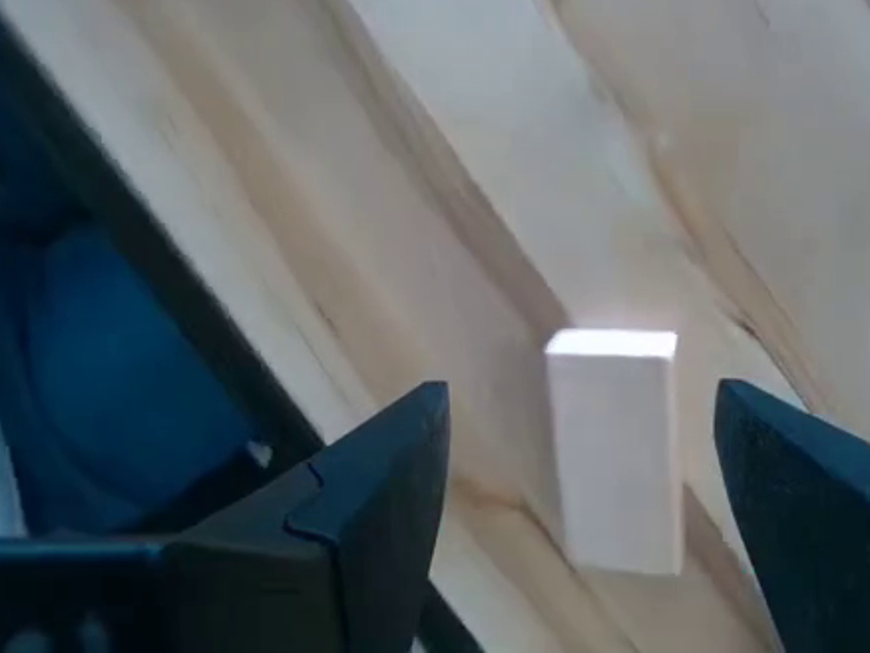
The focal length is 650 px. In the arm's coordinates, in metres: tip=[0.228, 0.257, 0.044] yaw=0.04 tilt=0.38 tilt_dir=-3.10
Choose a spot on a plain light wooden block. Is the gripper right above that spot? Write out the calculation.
Plain light wooden block: pixel (606, 363)
Where the gripper would land: (652, 304)
Gap right in the picture ≈ -0.009 m
Gap up in the picture ≈ -0.013 m
Picture right, in the arm's axes = (cos(yaw), sin(yaw)) = (cos(0.04), sin(0.04)) = (0.999, 0.040)
Picture up, in the arm's axes = (-sin(yaw), cos(yaw)) = (-0.040, 0.999)
Move = gap right × picture right + gap up × picture up = -0.009 × (0.999, 0.040) + (-0.013) × (-0.040, 0.999) = (-0.008, -0.013) m
Target = tip + move = (0.228, 0.257) + (-0.008, -0.013) = (0.220, 0.244) m
Distance to move = √((-0.008)² + (-0.013)²) = 0.015 m
Lined up (within 0.02 m)? 0.015 < 0.02, so yes
